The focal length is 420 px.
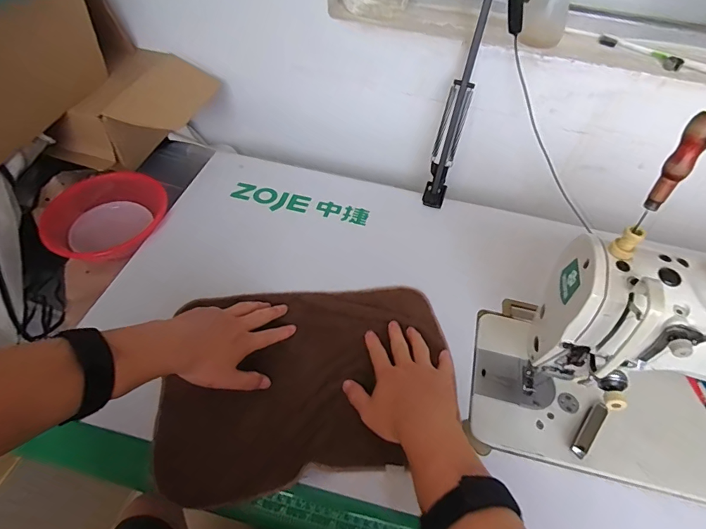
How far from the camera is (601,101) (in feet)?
2.08

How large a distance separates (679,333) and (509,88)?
0.45m

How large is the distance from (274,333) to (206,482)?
0.17 m

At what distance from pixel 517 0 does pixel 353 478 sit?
2.016 ft

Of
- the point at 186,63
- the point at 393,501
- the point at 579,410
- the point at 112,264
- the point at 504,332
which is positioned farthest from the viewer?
the point at 186,63

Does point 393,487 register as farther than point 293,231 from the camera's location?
No

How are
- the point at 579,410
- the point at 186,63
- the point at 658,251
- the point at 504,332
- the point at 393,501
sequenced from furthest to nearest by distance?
1. the point at 186,63
2. the point at 504,332
3. the point at 579,410
4. the point at 393,501
5. the point at 658,251

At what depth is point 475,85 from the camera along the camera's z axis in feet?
2.06

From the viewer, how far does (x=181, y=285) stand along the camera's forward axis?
59.5 centimetres

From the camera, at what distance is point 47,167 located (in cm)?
64.2

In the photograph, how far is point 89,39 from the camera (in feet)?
2.15

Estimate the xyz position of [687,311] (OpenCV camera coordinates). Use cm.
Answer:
(26.2, 3.7, 31.9)

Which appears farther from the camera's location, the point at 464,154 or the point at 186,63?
the point at 186,63

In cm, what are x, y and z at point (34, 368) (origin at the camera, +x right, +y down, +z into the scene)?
(-22.2, 7.3, 30.4)

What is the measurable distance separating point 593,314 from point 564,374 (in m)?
0.12

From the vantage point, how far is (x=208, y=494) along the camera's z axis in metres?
0.42

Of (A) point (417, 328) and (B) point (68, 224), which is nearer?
(A) point (417, 328)

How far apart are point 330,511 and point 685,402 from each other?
42.8 centimetres

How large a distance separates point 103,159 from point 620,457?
2.711 feet

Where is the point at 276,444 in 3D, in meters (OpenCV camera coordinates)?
(-0.080, 0.192, 0.452)

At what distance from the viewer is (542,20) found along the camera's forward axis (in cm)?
58.7

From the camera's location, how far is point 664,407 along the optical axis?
1.565 feet

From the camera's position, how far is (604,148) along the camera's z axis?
2.236ft
